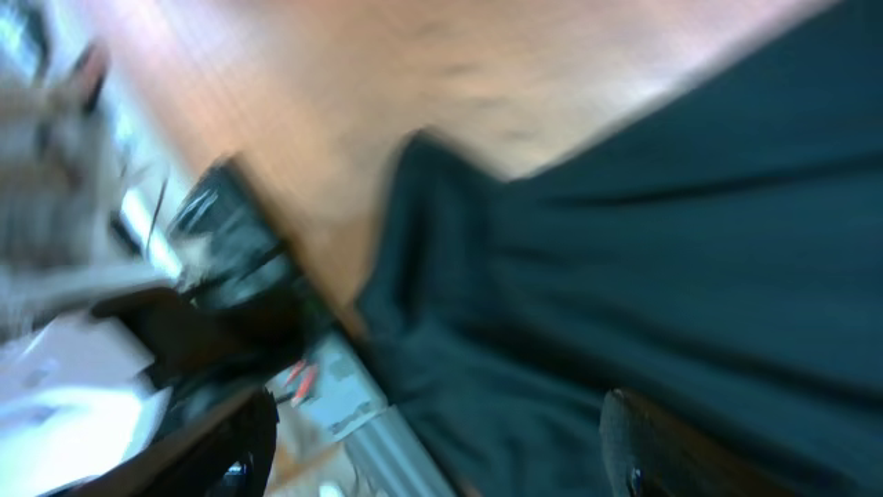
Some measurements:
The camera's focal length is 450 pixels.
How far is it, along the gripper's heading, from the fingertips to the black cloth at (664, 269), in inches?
6.8 inches
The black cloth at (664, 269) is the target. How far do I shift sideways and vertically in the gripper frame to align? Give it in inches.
5.4 inches right and 2.2 inches down
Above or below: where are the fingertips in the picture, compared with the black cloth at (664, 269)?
below
